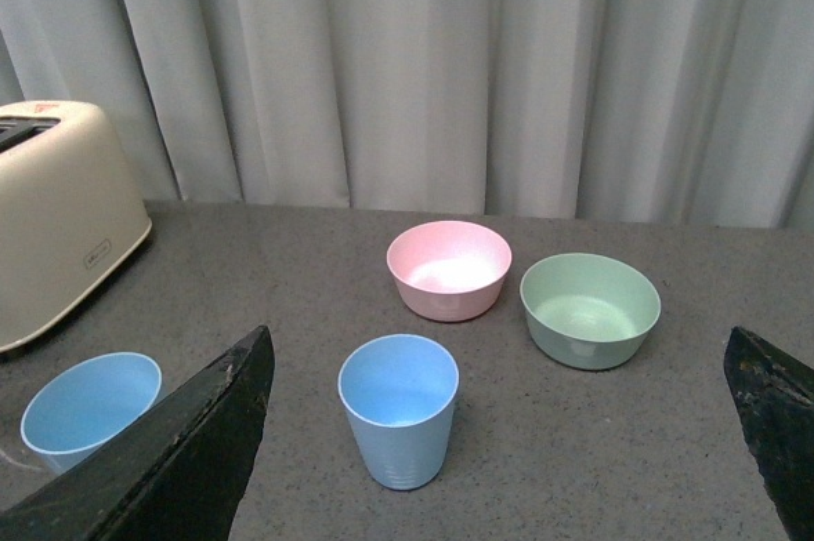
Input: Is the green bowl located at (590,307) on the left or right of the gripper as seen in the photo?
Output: right
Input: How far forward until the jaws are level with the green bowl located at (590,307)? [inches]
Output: 13.3in
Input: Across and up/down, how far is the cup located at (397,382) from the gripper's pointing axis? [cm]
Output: 4.2cm to the left, 23.4cm down
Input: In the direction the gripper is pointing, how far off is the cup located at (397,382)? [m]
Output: 0.209m
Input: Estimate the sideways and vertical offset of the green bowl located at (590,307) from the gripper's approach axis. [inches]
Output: 5.2in to the right, 10.5in down
